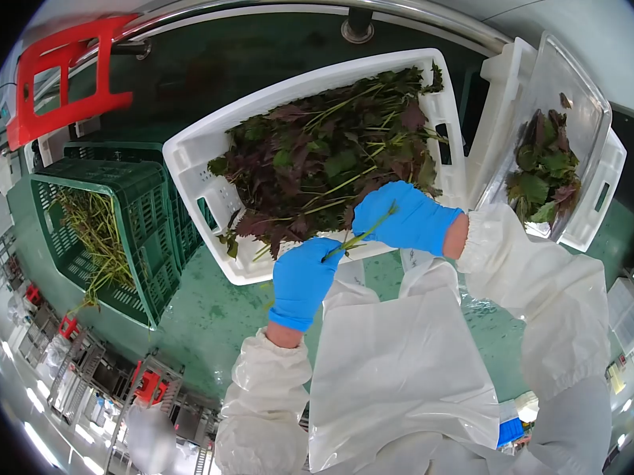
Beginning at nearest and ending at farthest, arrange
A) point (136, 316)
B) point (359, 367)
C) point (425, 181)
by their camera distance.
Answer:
point (425, 181), point (359, 367), point (136, 316)

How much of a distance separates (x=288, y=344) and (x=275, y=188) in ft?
1.323

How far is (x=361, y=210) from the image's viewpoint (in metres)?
0.313

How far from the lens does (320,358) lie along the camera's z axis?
1.682 ft

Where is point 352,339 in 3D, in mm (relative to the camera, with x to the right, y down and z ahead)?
(76, 228, 507)

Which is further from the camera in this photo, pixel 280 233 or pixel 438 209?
pixel 280 233

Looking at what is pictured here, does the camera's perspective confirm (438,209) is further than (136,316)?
No

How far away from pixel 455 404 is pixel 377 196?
39.4cm

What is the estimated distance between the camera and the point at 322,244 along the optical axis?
31.5cm

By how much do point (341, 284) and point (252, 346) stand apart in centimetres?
41.8

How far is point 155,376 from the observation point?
1.927 metres

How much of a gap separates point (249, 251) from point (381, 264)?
0.609 m

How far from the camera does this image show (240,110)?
0.426 m

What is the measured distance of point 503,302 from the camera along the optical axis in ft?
0.683

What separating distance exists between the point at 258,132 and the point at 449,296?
640 mm

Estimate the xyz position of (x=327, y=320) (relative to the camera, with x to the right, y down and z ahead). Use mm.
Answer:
(24, 219, 617)

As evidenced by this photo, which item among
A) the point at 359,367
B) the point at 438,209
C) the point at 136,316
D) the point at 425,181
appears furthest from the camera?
the point at 136,316

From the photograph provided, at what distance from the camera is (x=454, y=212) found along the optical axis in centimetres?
25.2

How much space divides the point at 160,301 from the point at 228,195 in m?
0.352

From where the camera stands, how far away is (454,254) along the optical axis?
0.244 metres

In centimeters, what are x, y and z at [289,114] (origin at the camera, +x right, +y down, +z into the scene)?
(-6.4, -27.3, 49.3)

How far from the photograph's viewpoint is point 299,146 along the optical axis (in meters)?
0.516
